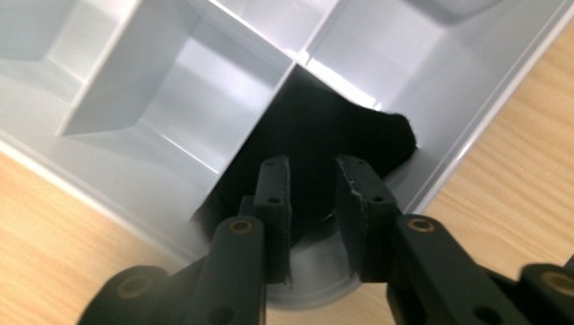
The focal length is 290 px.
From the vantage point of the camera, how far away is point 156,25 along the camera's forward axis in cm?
12.8

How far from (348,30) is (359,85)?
0.100 ft

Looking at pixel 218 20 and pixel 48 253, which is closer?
pixel 218 20

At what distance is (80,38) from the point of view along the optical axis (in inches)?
6.38

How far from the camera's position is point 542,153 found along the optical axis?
17.1 cm

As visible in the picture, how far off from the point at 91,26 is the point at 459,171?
0.225m

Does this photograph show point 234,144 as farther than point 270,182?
Yes

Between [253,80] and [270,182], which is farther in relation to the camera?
[253,80]

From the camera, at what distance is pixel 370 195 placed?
7.6 centimetres

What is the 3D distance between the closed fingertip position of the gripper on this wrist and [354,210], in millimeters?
34

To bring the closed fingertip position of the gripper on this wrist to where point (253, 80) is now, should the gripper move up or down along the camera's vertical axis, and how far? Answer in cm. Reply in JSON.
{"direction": "up", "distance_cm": 5.4}

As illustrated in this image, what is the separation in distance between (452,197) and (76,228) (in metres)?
0.229

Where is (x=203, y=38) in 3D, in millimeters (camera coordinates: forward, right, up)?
(161, -45, 69)

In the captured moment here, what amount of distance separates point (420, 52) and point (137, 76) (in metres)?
0.148

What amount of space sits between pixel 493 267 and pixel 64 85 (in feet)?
0.887

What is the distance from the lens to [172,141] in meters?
0.169

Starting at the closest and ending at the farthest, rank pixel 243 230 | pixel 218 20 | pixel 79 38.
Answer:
1. pixel 243 230
2. pixel 218 20
3. pixel 79 38

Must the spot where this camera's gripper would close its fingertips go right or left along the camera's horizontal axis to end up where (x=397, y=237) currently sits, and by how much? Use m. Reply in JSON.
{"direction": "right", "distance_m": 0.017}

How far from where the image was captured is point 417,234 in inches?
2.58

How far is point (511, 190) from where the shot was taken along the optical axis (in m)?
0.174

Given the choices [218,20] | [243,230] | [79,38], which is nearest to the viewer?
[243,230]

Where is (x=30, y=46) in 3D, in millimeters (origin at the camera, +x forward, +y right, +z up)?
(151, -132, 60)

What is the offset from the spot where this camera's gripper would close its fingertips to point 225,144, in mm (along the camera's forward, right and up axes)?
(57, -44, 19)

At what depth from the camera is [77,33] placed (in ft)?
0.530

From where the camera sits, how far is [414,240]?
0.064 metres

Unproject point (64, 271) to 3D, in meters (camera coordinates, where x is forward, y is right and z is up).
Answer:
(0.182, -0.138, -0.068)

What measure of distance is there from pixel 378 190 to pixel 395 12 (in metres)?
0.125
